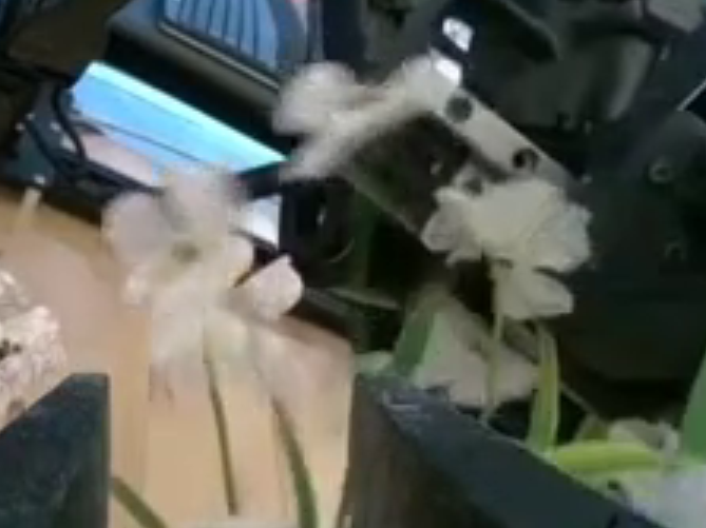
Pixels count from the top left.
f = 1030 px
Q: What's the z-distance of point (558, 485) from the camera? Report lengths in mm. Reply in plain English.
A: Point (558, 485) has a depth from the camera of 82 mm.
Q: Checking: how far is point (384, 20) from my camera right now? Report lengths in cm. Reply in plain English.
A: Point (384, 20) sits 44.3 cm from the camera.
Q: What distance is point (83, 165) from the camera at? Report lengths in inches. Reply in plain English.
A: Point (83, 165) lies at roughly 31.9 in from the camera.
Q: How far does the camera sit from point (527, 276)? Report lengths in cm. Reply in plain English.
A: The estimated depth of point (527, 276) from the camera is 26.0 cm.
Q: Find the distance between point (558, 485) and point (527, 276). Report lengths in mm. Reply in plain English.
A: The segment joining point (558, 485) and point (527, 276) has a length of 180 mm.
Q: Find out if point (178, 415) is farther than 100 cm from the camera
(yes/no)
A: No.
